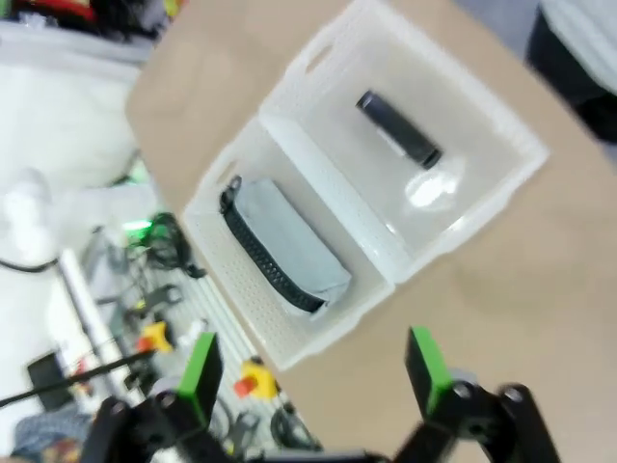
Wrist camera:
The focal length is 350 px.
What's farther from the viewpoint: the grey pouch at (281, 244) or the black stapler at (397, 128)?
grey pouch
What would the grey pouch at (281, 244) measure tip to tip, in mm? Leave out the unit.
194
